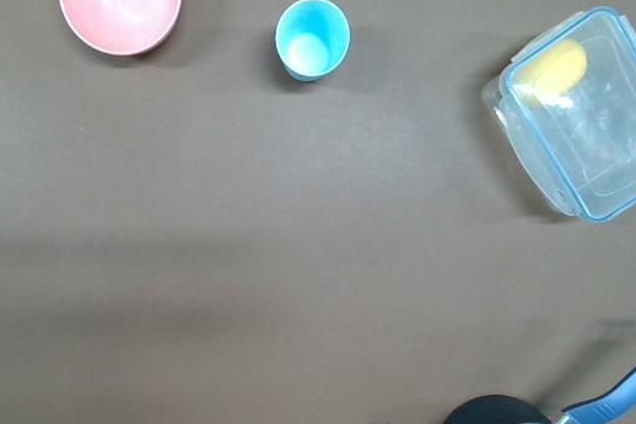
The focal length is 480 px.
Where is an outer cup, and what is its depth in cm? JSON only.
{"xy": [313, 30], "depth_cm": 53.6}
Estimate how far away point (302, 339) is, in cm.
62.4
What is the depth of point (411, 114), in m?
0.573
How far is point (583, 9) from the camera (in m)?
0.548
